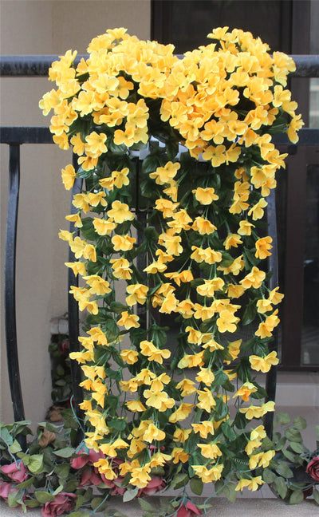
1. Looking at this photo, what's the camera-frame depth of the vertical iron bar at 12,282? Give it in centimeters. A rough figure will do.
146 centimeters
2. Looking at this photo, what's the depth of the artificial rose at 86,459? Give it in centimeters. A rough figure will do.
142 centimeters
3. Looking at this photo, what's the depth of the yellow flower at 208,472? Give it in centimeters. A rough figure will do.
129 centimeters
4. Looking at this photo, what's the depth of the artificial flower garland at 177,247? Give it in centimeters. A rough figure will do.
128 centimeters
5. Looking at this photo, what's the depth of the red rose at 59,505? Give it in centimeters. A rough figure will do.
139 centimeters
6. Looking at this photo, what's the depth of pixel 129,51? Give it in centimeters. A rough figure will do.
124 centimeters
